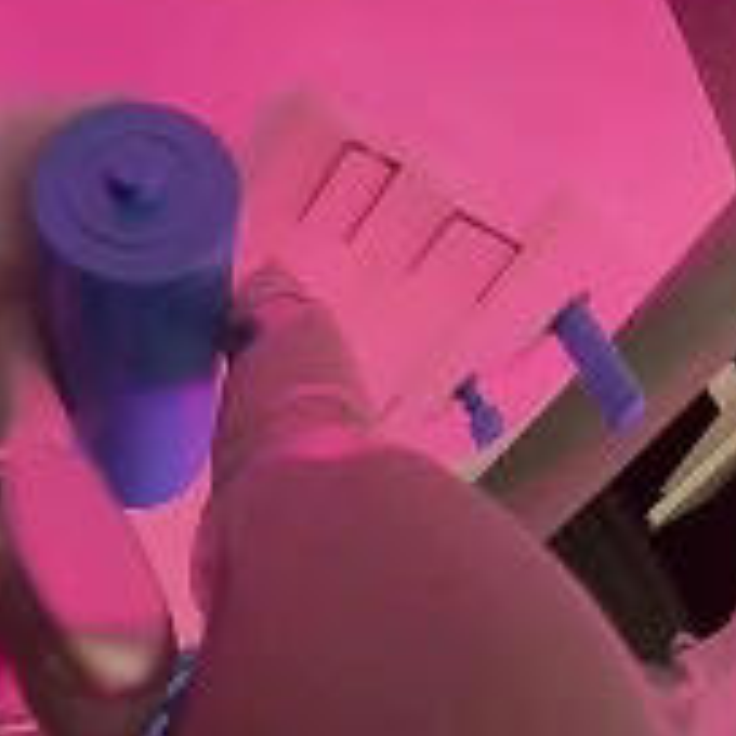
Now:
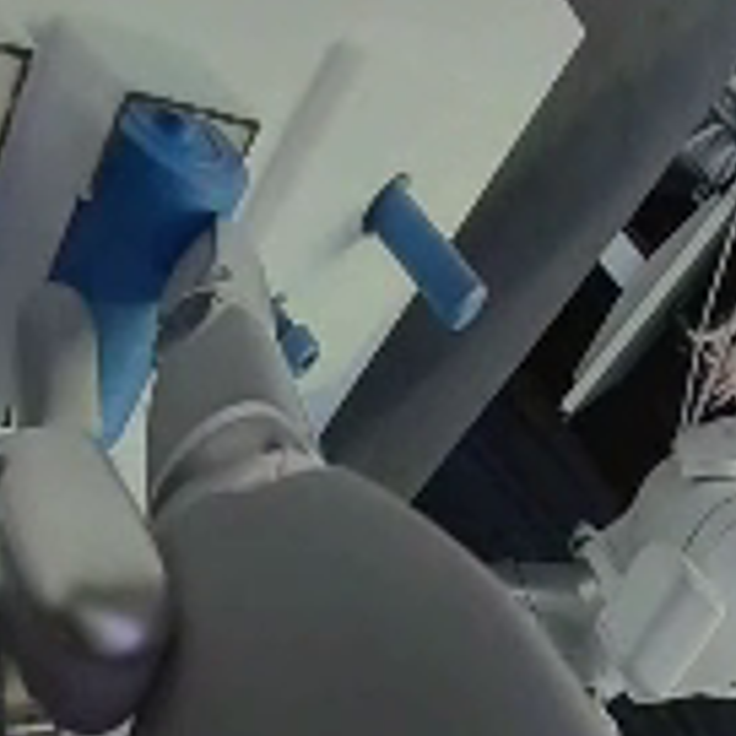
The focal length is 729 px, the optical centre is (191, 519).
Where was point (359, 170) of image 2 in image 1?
[555, 285]
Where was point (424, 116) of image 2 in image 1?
[608, 248]
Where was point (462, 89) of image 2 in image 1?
[640, 226]
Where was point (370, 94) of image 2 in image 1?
[577, 224]
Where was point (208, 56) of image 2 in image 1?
[481, 180]
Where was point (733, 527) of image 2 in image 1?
out of view
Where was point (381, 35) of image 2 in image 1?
[595, 178]
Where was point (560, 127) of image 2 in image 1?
[704, 263]
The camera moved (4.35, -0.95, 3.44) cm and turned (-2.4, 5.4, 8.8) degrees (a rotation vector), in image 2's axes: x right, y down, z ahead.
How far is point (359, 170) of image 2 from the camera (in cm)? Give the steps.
Same point in image 1: (555, 285)
Lens distortion: too large to triangulate
Depth by eye ≈ 21.4 cm
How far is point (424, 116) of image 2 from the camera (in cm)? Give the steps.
Same point in image 1: (608, 248)
Lens distortion: too large to triangulate
Depth by eye ≈ 22.1 cm
